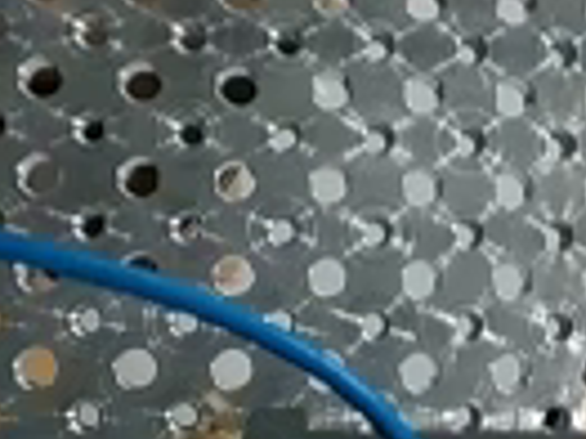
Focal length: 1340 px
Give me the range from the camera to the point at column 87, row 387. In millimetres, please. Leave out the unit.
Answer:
284
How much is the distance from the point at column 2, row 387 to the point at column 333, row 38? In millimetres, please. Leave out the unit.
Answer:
100
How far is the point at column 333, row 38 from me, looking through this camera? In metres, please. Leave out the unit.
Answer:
0.290
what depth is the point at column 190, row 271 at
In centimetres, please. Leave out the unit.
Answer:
28.7
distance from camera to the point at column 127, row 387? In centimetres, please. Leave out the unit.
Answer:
28.3
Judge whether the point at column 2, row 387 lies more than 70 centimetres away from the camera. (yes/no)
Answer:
no
